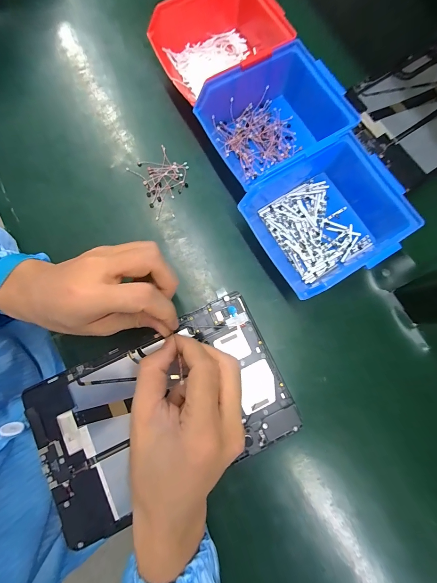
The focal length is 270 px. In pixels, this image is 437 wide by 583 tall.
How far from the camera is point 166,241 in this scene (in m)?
0.315

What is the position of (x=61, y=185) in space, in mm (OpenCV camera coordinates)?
(-193, -131, 322)

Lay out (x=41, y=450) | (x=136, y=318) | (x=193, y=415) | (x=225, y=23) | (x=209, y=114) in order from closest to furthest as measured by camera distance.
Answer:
(x=193, y=415), (x=136, y=318), (x=41, y=450), (x=209, y=114), (x=225, y=23)

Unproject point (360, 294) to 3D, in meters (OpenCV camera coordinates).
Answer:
(0.159, 0.003, 0.309)

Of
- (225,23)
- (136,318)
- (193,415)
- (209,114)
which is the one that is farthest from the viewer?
(225,23)

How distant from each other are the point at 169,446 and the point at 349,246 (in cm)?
27.5

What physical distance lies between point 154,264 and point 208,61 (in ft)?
0.995

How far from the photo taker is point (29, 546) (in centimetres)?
24.0

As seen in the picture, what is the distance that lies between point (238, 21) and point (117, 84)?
0.181 m

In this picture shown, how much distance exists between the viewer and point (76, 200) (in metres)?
0.321

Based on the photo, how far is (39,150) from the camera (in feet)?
1.059

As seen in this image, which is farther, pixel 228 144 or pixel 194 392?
pixel 228 144

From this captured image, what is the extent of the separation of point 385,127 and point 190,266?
298 mm

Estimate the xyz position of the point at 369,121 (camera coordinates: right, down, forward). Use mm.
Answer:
(187, -211, 331)

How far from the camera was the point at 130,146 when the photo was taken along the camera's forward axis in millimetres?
329

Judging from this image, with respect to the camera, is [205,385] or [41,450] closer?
[205,385]

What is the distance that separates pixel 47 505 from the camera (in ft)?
0.878

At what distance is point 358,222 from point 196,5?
31.8 cm

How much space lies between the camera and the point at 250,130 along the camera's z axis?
1.073 feet

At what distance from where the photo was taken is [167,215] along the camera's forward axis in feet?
1.044

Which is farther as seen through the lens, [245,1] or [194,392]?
[245,1]

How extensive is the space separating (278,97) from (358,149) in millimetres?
137

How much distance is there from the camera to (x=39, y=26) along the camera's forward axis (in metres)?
0.360
